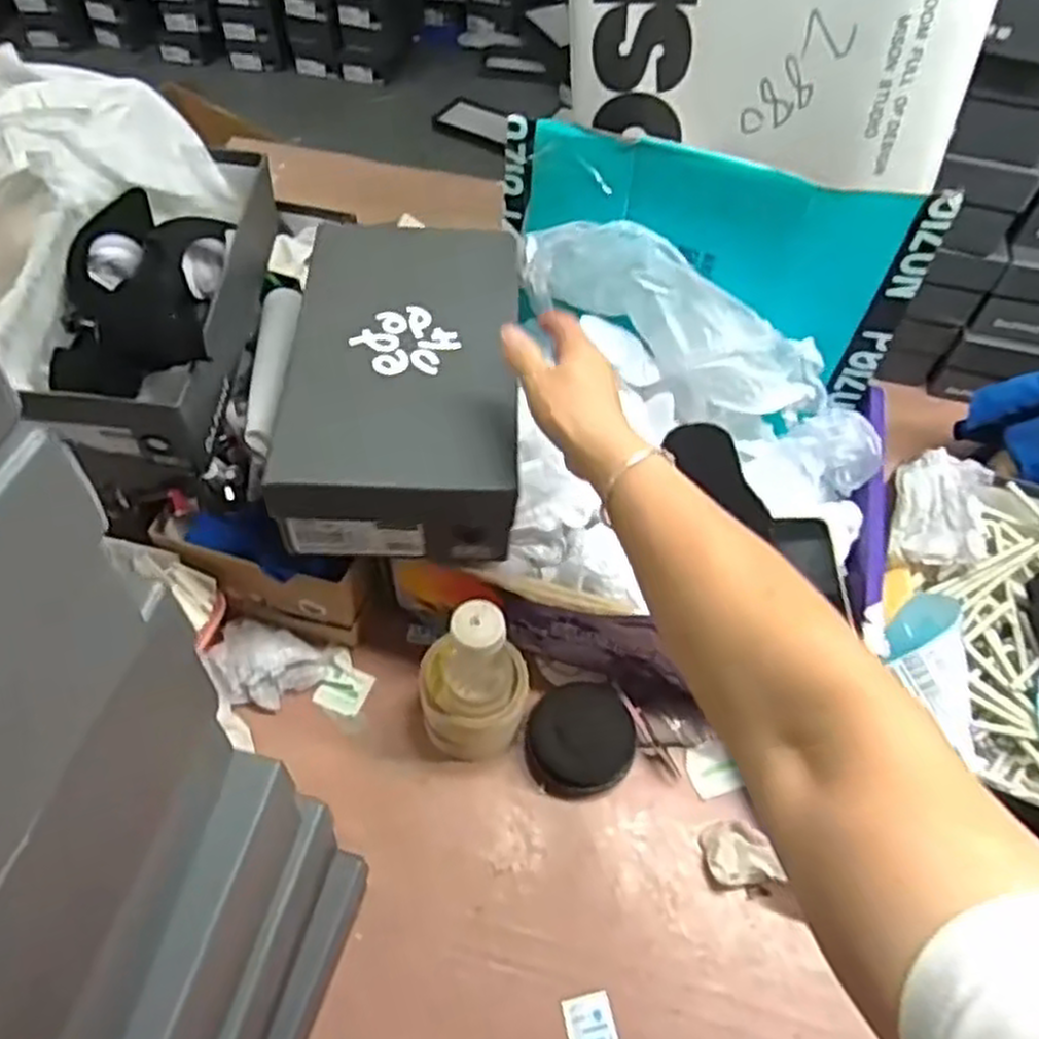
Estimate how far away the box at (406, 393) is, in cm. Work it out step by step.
Edge pixels: (389, 225), (389, 556)
Actual size: about 27.7 cm
Apparent size = 556 - 225 = 331 px
Focal length: about 820 px
Distance = focal length * actual size / apparent size = 820 * 27.7 / 331 = 68.6 cm
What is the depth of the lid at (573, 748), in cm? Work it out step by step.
Edge pixels: (578, 681), (578, 799)
Actual size: about 10.1 cm
Apparent size = 799 - 681 = 118 px
Distance = focal length * actual size / apparent size = 820 * 10.1 / 118 = 70.2 cm
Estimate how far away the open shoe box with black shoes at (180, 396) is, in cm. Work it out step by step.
Edge pixels: (270, 165), (58, 433)
Actual size: about 30.6 cm
Apparent size = sqrt((270 - 58)^2 + (433 - 165)^2) = 342 px
Distance = focal length * actual size / apparent size = 820 * 30.6 / 342 = 73.4 cm
